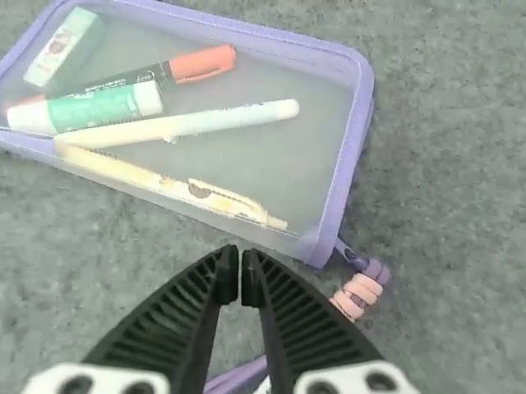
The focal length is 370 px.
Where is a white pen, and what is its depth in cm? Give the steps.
Pixel: (189, 124)
Endpoints: (66, 144), (299, 110)
Size in pixels = √((299 − 66)² + (144 − 110)²) = 235 px
True size ≈ 14.1 cm
Depth = focal length × true size / size in pixels = 370 × 14.1 / 235 = 22.2 cm
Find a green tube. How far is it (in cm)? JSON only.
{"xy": [91, 108], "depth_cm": 22.7}
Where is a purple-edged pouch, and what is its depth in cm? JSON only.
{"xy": [288, 165], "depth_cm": 22.0}
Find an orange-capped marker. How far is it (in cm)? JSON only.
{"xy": [165, 72], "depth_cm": 23.9}
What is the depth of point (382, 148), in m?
0.226
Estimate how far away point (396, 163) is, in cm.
22.2
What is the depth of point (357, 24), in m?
0.256
